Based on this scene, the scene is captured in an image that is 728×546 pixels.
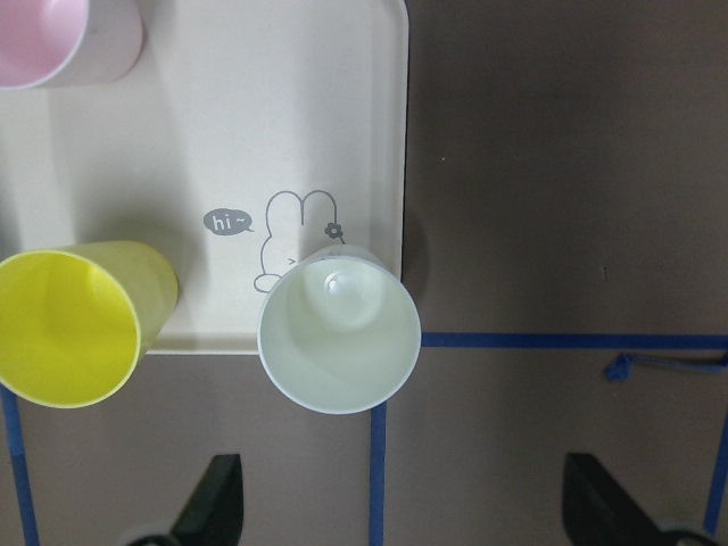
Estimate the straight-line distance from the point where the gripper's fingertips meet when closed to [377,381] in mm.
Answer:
103

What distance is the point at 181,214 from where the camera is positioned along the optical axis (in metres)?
0.311

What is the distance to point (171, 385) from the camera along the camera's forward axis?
340mm

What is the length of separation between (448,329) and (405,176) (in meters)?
0.100

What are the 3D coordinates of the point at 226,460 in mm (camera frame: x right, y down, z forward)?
(-37, 48, 138)

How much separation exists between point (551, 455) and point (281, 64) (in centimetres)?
30.2

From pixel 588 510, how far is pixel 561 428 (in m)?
0.239

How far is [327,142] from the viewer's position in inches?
11.88

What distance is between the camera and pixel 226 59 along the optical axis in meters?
0.289

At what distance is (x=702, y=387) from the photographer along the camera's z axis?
347mm

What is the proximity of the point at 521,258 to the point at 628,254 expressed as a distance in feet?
0.215

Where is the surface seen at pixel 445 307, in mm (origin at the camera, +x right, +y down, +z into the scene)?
(49, 20, 331)

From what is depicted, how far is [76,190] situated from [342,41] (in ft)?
0.571

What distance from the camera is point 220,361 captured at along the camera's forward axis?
0.336 m

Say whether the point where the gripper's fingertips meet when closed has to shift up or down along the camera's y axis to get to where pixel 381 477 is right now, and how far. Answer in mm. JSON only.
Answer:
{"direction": "down", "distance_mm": 80}

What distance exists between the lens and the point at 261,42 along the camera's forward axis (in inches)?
11.30

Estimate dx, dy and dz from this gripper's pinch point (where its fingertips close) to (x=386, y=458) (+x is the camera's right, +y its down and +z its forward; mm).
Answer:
(1, 67, 197)

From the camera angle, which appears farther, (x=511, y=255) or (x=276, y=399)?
(x=276, y=399)

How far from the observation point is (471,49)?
0.292 metres

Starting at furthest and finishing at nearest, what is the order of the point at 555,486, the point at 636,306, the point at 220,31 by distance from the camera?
the point at 555,486 → the point at 636,306 → the point at 220,31

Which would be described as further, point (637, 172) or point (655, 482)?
point (655, 482)

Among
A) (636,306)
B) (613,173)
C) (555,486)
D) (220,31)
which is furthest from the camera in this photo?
(555,486)

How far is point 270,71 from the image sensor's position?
11.46 inches

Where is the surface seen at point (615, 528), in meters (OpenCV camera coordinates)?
(0.055, 0.056, 0.116)

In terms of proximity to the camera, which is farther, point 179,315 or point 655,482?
point 655,482

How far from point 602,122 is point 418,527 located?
291mm

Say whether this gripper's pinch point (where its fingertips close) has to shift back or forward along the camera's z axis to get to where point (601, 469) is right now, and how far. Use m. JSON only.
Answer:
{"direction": "back", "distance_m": 0.028}
